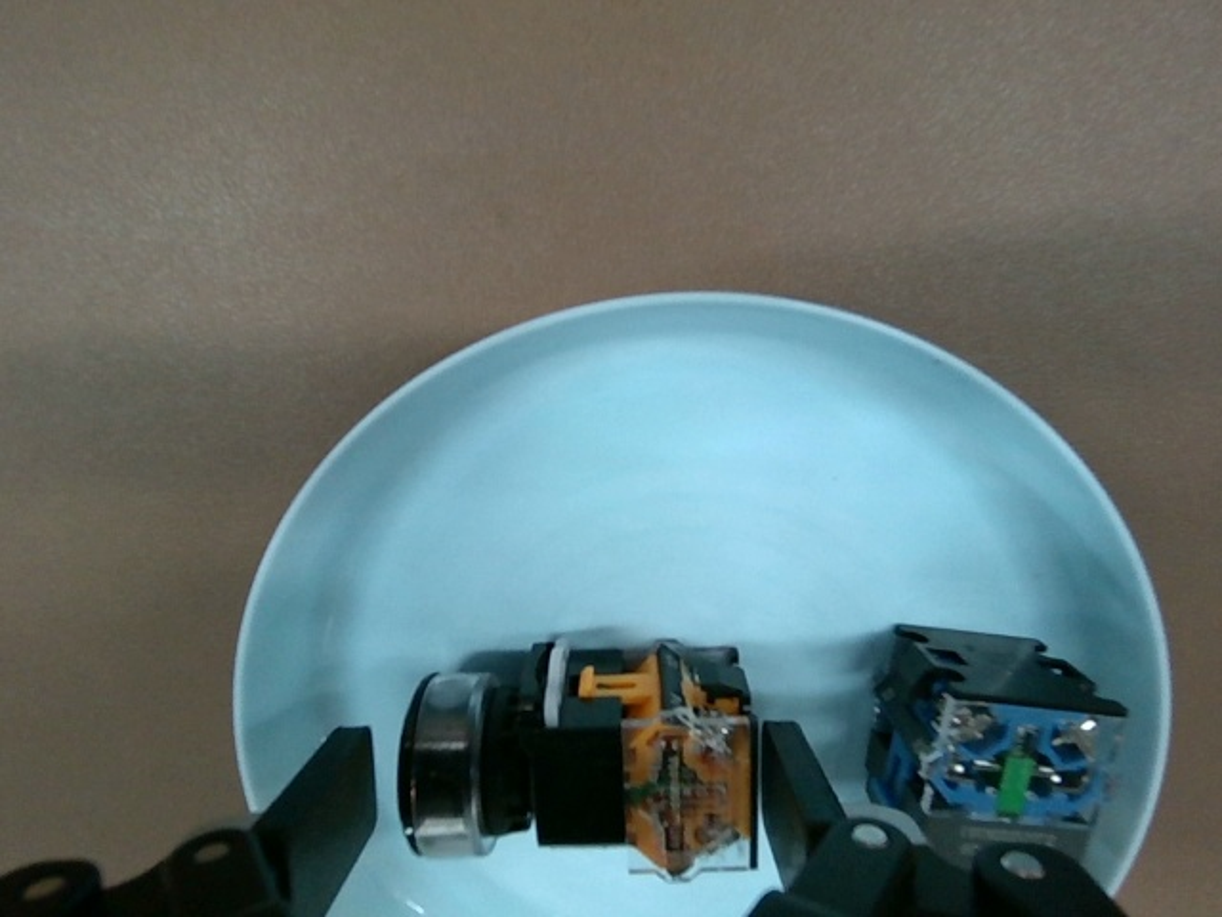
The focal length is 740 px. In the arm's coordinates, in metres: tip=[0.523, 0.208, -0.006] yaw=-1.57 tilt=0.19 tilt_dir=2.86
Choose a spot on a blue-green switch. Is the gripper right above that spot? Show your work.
Blue-green switch: at (1003, 746)
Going straight down, the gripper lands at: (570, 746)
Gap right in the picture ≈ 0.081 m
Gap up in the picture ≈ 0.019 m
Picture right, in the arm's axes = (cos(yaw), sin(yaw)) = (cos(-1.57), sin(-1.57)) = (0.001, -1.000)
Picture up, in the arm's axes = (-sin(yaw), cos(yaw)) = (1.000, 0.001)
Move = gap right * picture right + gap up * picture up = 0.081 * (0.001, -1.000) + 0.019 * (1.000, 0.001) = (0.019, -0.081) m
Target = tip + move = (0.523, 0.208) + (0.019, -0.081) = (0.542, 0.127) m
Distance to move = sqrt(0.019^2 + (-0.081)^2) = 0.083 m
Lined up (within 0.02 m)? 0.083 >= 0.02, so no
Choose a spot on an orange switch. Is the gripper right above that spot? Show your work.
Orange switch: at (638, 772)
Going straight down, the gripper lands at: (570, 746)
Gap right in the picture ≈ 0.016 m
Gap up in the picture ≈ 0.014 m (as if seen from straight overhead; perspective puts the point's pixel below the landing spot)
Picture right, in the arm's axes = (cos(yaw), sin(yaw)) = (cos(-1.57), sin(-1.57)) = (0.001, -1.000)
Picture up, in the arm's axes = (-sin(yaw), cos(yaw)) = (1.000, 0.001)
Move = gap right * picture right + gap up * picture up = 0.016 * (0.001, -1.000) + 0.014 * (1.000, 0.001) = (0.014, -0.016) m
Target = tip + move = (0.523, 0.208) + (0.014, -0.016) = (0.537, 0.192) m
Distance to move = sqrt(0.014^2 + (-0.016)^2) = 0.021 m
Lined up (within 0.02 m)? 0.021 >= 0.02, so no
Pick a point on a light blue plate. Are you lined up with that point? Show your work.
Light blue plate: at (671, 461)
Going straight down, the gripper lands at: (570, 746)
Gap right in the picture ≈ 0.022 m
Gap up in the picture ≈ 0.065 m
Picture right, in the arm's axes = (cos(yaw), sin(yaw)) = (cos(-1.57), sin(-1.57)) = (0.001, -1.000)
Picture up, in the arm's axes = (-sin(yaw), cos(yaw)) = (1.000, 0.001)
Move = gap right * picture right + gap up * picture up = 0.022 * (0.001, -1.000) + 0.065 * (1.000, 0.001) = (0.065, -0.022) m
Target = tip + move = (0.523, 0.208) + (0.065, -0.022) = (0.588, 0.186) m
Distance to move = sqrt(0.065^2 + (-0.022)^2) = 0.069 m
Lined up (within 0.02 m)? 0.069 >= 0.02, so no
